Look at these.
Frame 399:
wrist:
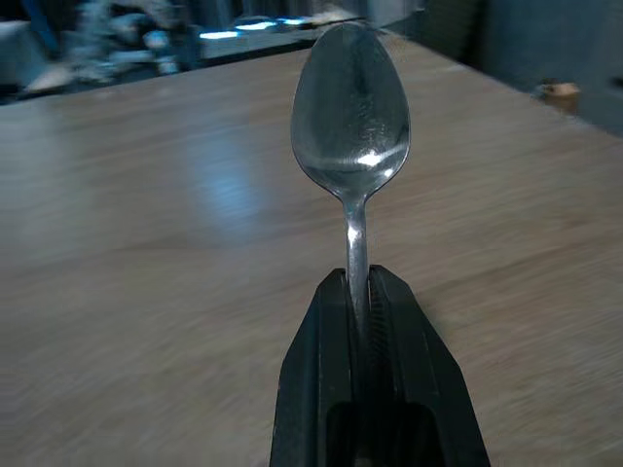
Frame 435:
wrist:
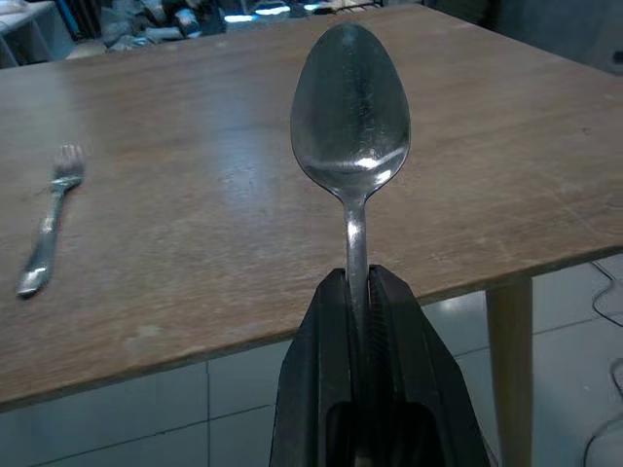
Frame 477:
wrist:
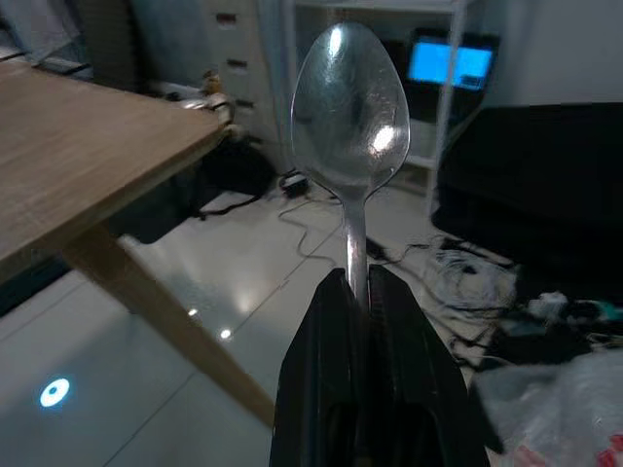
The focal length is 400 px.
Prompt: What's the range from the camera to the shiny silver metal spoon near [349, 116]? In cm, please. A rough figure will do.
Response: 13 cm or so.

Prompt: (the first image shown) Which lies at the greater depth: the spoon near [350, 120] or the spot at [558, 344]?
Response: The more distant is the spot at [558, 344].

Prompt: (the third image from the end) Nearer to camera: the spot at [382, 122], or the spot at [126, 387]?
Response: The spot at [382, 122] is in front.

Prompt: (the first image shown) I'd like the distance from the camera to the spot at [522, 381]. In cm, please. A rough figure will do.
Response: Close to 16 cm.

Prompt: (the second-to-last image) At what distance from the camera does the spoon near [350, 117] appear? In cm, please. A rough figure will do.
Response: I'd estimate 13 cm.

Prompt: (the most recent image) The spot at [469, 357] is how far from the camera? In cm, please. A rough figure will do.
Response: Around 88 cm.

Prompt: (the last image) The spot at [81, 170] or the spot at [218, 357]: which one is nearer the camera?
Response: The spot at [81, 170] is closest.

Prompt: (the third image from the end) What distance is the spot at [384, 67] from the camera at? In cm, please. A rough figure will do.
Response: It's about 13 cm away.

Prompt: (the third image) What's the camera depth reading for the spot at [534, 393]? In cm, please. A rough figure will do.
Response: Looks like 74 cm.

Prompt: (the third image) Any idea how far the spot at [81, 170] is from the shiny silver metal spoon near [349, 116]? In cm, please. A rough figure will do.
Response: That's roughly 26 cm.

